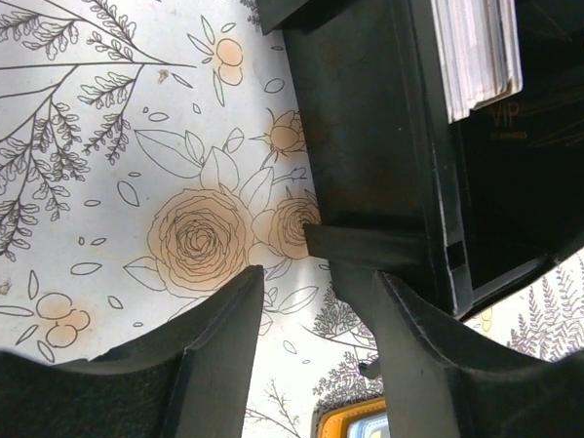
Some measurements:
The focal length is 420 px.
Comparing the spot at pixel 564,102 with the spot at pixel 30,312, the nearer to the camera is the spot at pixel 30,312.
The spot at pixel 39,162 has a depth from the camera of 134 millimeters.
The actual distance between the spot at pixel 502,139 and the spot at pixel 275,175 is close to 116 millimeters.
Of the spot at pixel 371,405 and the spot at pixel 379,161, the one with the larger depth is the spot at pixel 371,405.
The depth of the spot at pixel 502,139 is 199 millimeters.
In camera coordinates, the spot at pixel 275,175 has a depth of 173 millimeters.
